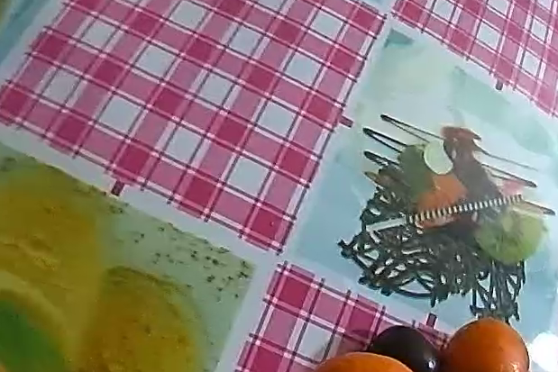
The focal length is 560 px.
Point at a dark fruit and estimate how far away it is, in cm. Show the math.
Location: (401, 340)
Edge pixels: (378, 333), (437, 362)
Size in the image = √((437 − 378)² + (362 − 333)²) = 66 px
Physical size ≈ 2.2 cm
Depth = focal length × physical size / size in the image = 560 × 2.2 / 66 = 18.7 cm
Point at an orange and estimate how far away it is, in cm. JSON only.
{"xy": [487, 360], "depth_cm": 17.7}
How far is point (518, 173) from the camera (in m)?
0.243
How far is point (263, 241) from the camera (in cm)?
19.2
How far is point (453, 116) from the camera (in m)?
0.236
